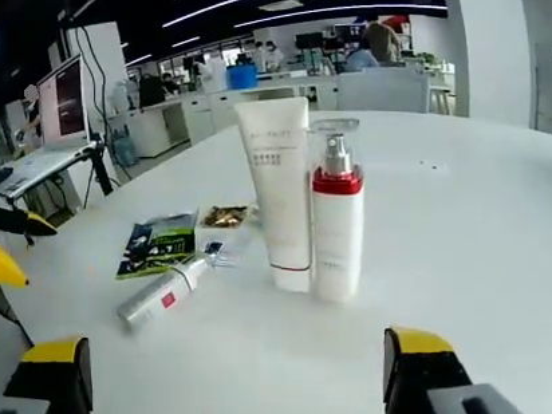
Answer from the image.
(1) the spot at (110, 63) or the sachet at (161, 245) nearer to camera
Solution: sachet at (161, 245)
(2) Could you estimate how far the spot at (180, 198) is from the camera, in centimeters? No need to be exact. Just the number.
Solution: 53
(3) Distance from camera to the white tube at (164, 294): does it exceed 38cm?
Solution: no
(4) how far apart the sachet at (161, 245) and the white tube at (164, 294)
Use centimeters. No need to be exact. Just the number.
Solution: 13
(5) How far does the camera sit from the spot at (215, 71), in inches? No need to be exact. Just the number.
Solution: 108
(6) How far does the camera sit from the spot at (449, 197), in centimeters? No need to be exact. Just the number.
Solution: 40
